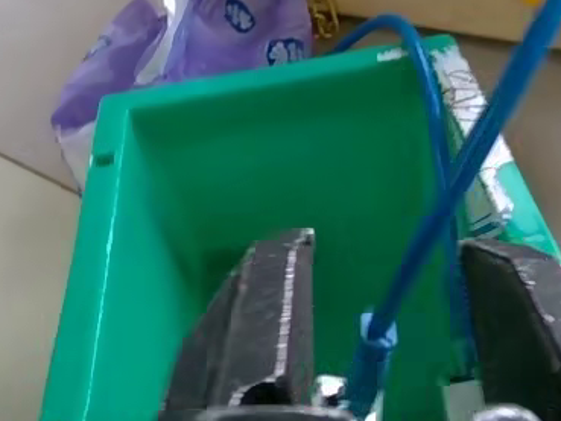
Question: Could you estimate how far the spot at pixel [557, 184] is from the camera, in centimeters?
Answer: about 24.2 cm

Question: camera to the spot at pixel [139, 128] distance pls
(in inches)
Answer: about 8.1 in

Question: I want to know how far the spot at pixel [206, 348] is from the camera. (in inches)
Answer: about 2.8 in

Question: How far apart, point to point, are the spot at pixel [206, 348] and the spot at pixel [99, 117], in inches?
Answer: about 5.9 in

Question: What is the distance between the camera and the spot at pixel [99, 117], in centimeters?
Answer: about 20.5 cm

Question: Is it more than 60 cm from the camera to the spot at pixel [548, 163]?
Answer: no

